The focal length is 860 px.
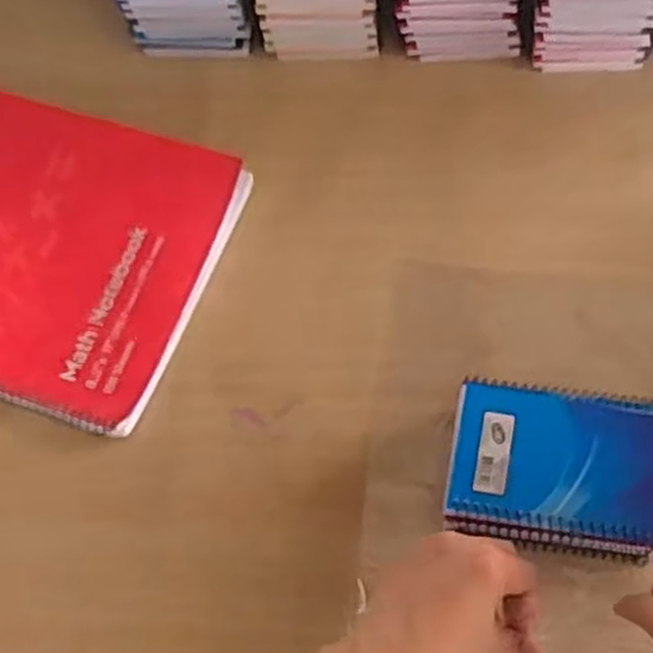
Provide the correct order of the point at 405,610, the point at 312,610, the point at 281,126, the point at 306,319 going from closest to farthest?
the point at 405,610
the point at 312,610
the point at 306,319
the point at 281,126

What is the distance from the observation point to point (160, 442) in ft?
1.968

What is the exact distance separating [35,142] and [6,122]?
0.093 feet

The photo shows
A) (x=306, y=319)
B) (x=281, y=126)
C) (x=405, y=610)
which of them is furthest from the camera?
(x=281, y=126)

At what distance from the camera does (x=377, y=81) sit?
0.703m

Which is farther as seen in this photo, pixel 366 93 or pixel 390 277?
pixel 366 93

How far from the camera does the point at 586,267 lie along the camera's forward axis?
619mm

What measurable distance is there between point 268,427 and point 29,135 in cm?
29.5

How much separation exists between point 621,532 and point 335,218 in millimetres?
302

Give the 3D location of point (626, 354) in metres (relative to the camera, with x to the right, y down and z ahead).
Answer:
(0.215, 0.020, 0.593)

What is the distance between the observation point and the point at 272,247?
63.7 cm

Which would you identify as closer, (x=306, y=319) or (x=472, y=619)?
(x=472, y=619)

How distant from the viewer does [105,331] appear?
63.0 centimetres

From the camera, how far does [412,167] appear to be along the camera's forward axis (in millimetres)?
656

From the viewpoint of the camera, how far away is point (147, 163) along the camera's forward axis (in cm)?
66.4

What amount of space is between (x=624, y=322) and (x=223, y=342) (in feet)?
0.942

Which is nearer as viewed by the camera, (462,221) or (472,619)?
(472,619)

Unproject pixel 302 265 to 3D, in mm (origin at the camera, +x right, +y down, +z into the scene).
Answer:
(-15, -43, 631)

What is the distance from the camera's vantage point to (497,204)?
25.22 inches

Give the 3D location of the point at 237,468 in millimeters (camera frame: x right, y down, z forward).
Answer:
(-58, 97, 588)

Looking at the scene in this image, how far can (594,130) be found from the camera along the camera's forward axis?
660 mm

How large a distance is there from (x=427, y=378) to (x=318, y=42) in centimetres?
29.7

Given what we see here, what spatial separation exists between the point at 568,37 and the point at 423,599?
0.462 meters
